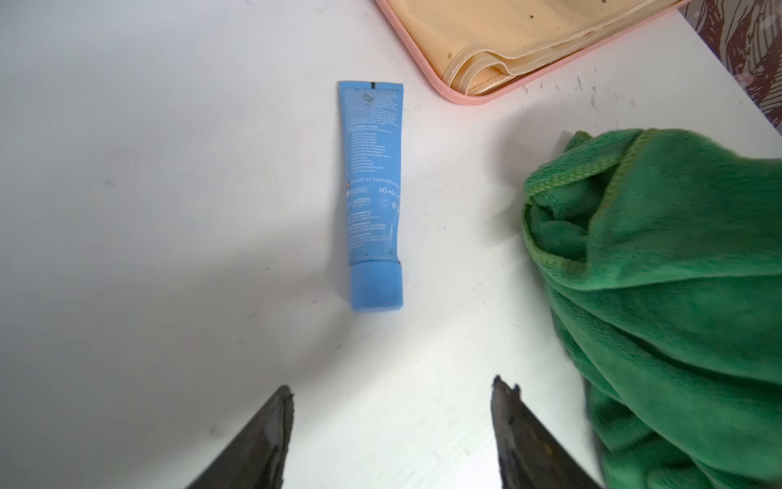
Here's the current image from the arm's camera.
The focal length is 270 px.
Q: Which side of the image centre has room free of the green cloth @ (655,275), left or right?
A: Left
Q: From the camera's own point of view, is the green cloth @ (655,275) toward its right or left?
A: Right
